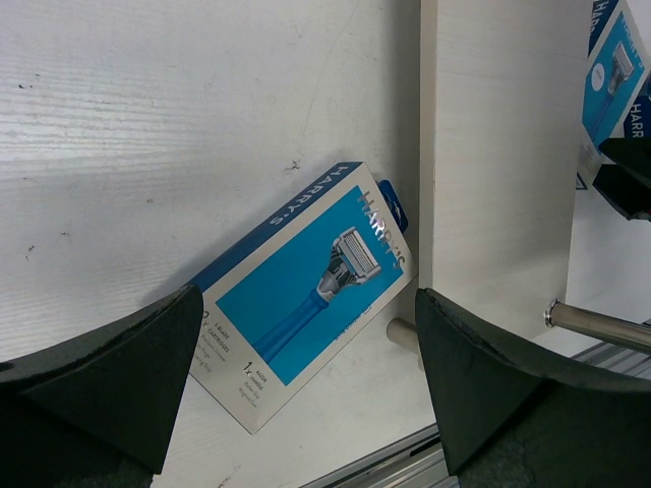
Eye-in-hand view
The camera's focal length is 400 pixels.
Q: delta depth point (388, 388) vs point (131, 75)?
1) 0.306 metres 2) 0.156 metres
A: 2)
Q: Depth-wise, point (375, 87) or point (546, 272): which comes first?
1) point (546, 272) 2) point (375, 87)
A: 2)
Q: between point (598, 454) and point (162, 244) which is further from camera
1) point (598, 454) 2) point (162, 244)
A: 2)
